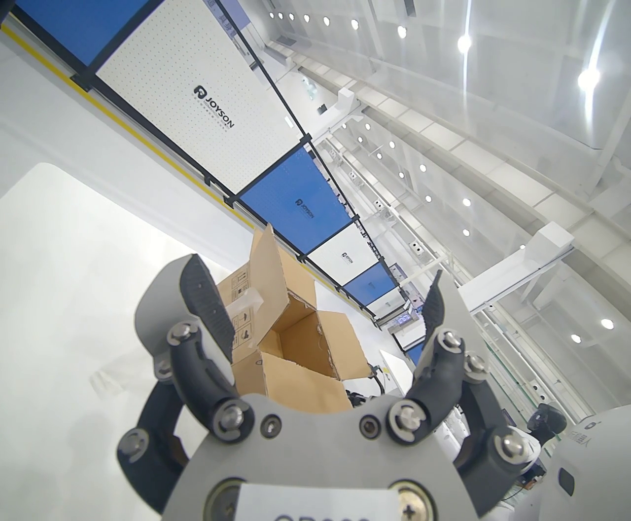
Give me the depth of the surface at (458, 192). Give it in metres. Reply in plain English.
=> 8.57 m or so.
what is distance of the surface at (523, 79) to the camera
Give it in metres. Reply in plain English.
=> The camera is 5.89 m from the surface at (523, 79).
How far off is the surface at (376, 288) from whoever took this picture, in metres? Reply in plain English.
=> Its depth is about 5.50 m.
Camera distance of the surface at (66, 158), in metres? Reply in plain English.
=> Around 1.13 m.
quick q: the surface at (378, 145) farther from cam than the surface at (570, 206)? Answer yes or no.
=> Yes.
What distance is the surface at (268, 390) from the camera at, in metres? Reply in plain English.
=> About 0.36 m from the camera.
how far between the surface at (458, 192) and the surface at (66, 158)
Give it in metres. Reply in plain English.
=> Best guess: 9.99 m.
